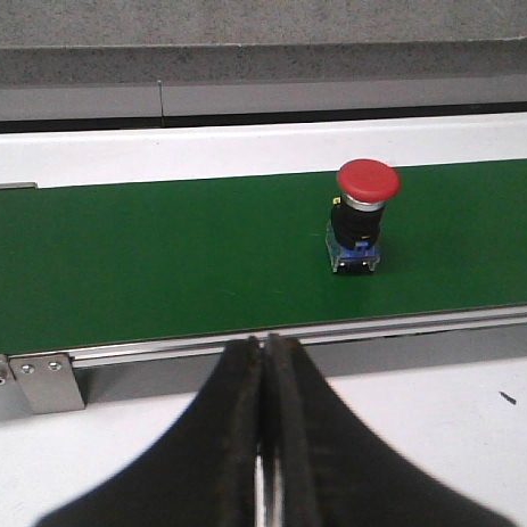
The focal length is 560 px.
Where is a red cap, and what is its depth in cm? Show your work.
Location: (368, 181)
Edge pixels: (337, 180), (398, 180)
Size in the image = 398 - 337 = 61 px
True size: about 3.7 cm
Distance = focal length * true size / size in the image = 560 * 3.7 / 61 = 34.0 cm
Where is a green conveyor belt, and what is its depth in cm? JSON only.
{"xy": [54, 268], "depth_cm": 37.7}
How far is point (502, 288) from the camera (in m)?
0.381
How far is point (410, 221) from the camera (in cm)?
42.3
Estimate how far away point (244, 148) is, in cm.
58.3
